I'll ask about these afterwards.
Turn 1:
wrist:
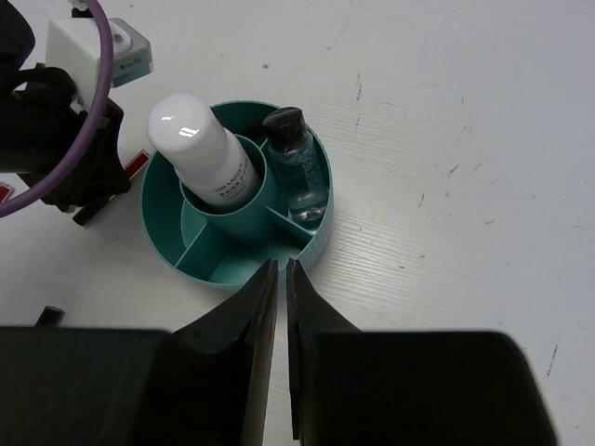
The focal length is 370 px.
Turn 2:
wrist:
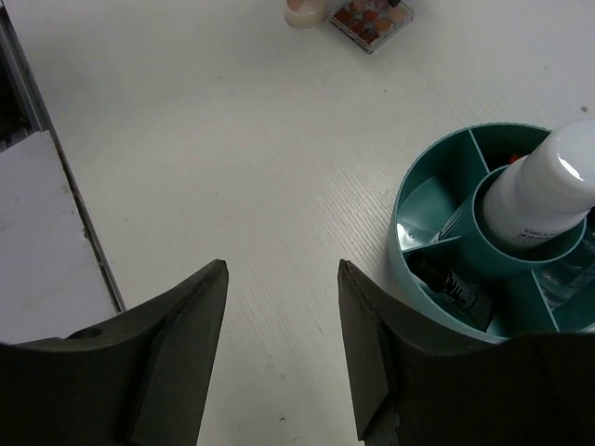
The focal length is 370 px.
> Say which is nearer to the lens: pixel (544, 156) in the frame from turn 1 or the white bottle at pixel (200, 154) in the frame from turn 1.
Going with the white bottle at pixel (200, 154) in the frame from turn 1.
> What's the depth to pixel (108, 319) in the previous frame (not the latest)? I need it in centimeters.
I'd estimate 36 centimeters.
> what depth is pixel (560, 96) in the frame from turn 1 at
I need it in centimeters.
Looks like 36 centimeters.
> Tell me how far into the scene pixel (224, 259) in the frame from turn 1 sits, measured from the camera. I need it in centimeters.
About 33 centimeters from the camera.
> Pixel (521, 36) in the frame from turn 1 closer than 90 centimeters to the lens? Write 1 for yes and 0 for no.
1
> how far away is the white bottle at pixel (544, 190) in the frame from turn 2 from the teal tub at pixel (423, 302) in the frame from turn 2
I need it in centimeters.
About 11 centimeters.
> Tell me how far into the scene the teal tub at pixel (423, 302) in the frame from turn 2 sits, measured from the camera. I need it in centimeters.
24 centimeters, roughly.
